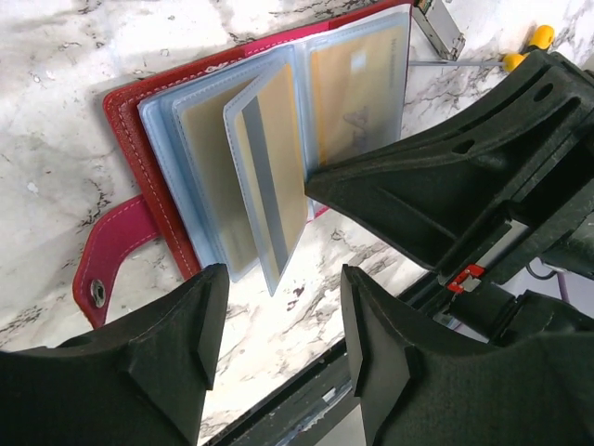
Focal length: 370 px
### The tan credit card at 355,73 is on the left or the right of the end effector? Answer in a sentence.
Aligning the TCP with the tan credit card at 355,73 requires a shift to the right.

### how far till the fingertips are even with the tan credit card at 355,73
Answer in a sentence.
Measured along the approach axis, the fingertips are short of the tan credit card at 355,73 by 9.0 cm.

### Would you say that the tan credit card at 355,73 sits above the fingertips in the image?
Yes.

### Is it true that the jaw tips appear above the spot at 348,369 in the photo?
Yes.

